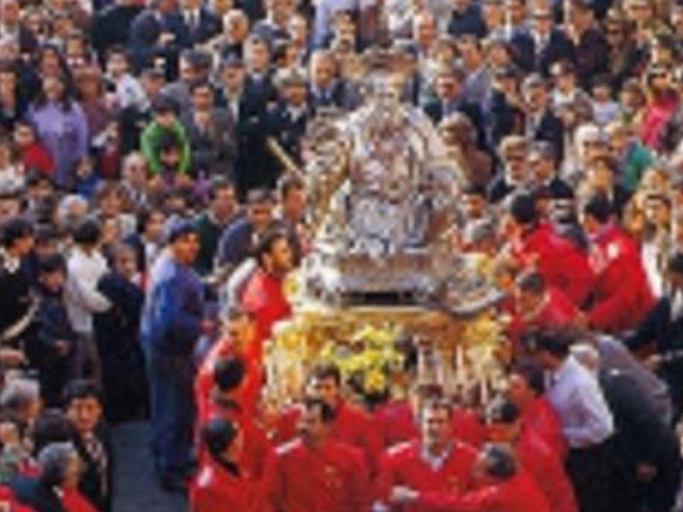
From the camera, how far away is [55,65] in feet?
85.8

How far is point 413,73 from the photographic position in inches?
1033

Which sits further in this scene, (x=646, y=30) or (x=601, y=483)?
(x=646, y=30)

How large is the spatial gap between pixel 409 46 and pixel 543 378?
30.1 feet

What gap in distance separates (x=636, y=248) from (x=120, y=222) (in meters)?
3.76

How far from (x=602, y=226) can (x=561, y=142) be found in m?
3.91

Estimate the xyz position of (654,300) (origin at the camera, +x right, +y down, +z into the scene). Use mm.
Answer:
(2060, 292, 21125)

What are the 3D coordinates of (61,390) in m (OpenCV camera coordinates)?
(-1.79, 0.86, 20.58)

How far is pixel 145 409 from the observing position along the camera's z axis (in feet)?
73.7

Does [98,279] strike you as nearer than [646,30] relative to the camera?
Yes

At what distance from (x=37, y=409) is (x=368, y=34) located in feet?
37.9

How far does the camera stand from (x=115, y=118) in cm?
2624

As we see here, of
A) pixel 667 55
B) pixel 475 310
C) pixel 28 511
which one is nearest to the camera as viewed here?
pixel 28 511

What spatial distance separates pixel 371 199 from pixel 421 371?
137cm

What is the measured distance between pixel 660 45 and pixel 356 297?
23.7 feet

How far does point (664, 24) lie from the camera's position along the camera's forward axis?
91.0ft

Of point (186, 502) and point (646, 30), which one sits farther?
point (646, 30)

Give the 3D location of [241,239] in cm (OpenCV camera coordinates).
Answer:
(-68, -11, 2183)

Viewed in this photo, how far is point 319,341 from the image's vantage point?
64.2 feet

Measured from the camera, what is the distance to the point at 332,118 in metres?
21.8

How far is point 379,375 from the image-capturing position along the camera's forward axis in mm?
18936

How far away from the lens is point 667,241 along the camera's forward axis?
21327 mm

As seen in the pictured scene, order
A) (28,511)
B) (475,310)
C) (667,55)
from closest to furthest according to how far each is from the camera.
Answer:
1. (28,511)
2. (475,310)
3. (667,55)
